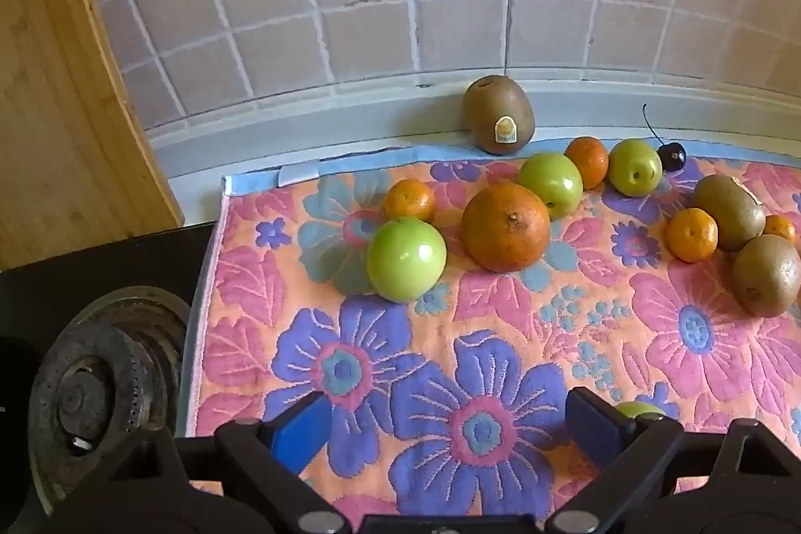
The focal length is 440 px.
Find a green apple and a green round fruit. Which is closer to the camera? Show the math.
Green apple: at (405, 249), depth ~ 26.3 cm
Green round fruit: at (636, 170), depth ~ 31.0 cm
Compare the depths: 26.3 < 31.0
Answer: green apple
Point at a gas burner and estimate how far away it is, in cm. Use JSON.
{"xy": [109, 376], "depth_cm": 22.7}
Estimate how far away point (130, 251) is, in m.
0.32
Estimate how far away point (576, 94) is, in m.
0.36
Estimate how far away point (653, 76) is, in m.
0.36
